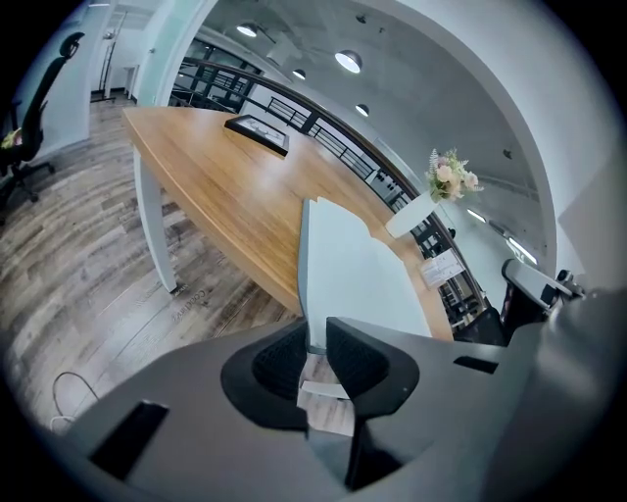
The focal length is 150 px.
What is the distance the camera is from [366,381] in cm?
6.4

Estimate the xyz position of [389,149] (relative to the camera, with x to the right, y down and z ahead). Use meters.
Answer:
(2.960, -3.882, 4.833)

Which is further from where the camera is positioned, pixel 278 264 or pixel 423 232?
pixel 423 232

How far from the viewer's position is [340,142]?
17.122 feet

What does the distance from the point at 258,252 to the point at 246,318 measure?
0.798 meters

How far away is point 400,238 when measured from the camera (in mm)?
557

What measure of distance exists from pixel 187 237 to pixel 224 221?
0.962m

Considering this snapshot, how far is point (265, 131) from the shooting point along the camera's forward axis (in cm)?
32.8

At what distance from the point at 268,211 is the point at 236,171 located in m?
0.078

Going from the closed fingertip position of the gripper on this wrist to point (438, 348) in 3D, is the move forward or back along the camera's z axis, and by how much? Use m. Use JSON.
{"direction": "back", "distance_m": 0.059}

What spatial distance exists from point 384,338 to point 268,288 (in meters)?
0.094

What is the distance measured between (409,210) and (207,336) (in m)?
1.000

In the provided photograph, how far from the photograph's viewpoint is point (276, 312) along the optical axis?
867 mm

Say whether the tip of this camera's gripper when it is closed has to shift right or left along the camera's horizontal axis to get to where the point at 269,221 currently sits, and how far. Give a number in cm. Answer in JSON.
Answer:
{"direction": "left", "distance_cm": 5.5}

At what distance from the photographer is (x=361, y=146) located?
0.899 m

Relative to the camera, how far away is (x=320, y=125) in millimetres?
5042

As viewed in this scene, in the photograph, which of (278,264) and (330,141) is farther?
(330,141)

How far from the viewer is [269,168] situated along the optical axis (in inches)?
8.96

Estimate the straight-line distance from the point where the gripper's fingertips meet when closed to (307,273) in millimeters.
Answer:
46

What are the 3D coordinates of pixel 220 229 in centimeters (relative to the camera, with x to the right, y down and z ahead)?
(-7.7, -1.5, 11.0)

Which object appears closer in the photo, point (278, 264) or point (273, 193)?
point (278, 264)

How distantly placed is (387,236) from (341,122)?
3.108 feet

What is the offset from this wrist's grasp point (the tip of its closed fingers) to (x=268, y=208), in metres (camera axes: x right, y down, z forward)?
(-0.060, -0.099, 0.054)

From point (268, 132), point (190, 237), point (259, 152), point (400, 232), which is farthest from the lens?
point (190, 237)

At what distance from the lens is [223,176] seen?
0.148 m

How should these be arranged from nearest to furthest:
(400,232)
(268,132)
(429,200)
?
(268,132) → (429,200) → (400,232)

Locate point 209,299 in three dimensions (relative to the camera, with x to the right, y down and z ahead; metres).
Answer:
(-0.557, 0.274, 0.666)
